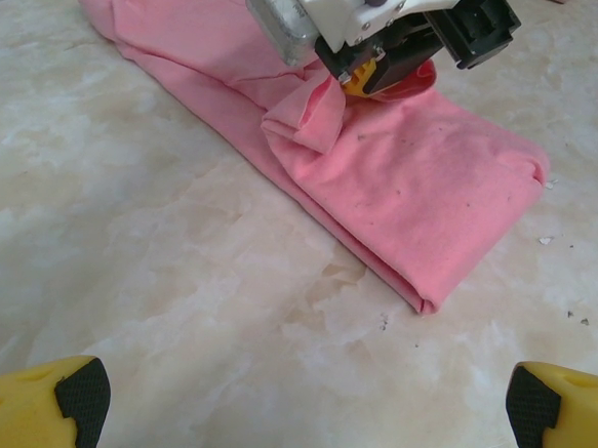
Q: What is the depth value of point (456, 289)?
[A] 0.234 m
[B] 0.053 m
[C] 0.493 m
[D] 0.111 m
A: A
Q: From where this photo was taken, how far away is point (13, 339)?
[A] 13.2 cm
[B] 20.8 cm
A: B
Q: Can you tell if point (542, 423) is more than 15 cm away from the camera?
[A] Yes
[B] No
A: B
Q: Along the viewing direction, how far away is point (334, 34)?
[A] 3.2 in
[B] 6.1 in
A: B
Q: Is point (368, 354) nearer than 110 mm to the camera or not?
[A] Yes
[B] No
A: B
